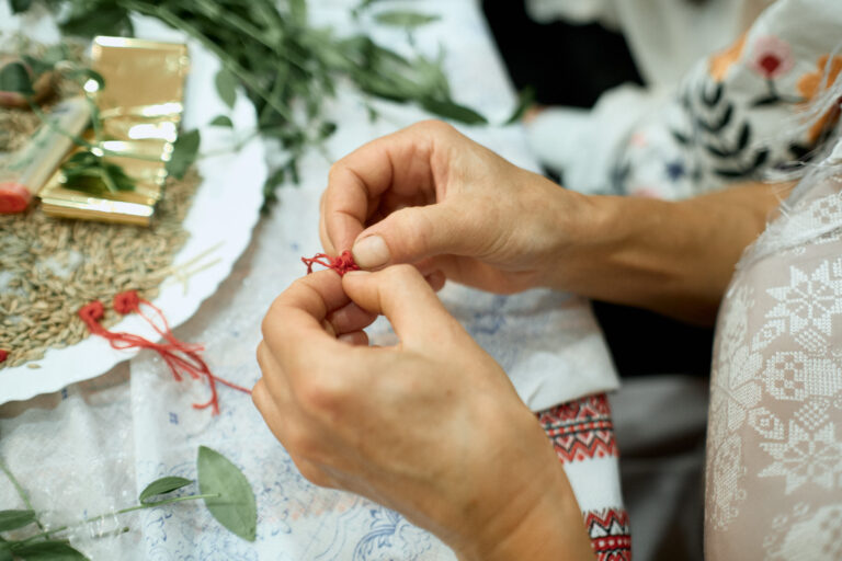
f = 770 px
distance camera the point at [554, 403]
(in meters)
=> Approx. 0.384 m.
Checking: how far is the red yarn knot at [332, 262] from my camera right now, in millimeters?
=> Approx. 356 mm.
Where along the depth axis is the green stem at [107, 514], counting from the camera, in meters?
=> Approx. 0.336 m.
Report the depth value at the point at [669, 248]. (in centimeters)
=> Approx. 42.7 cm.
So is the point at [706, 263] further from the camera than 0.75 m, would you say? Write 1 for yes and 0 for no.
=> 0
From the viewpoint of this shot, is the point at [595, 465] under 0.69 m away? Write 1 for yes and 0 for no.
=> 1
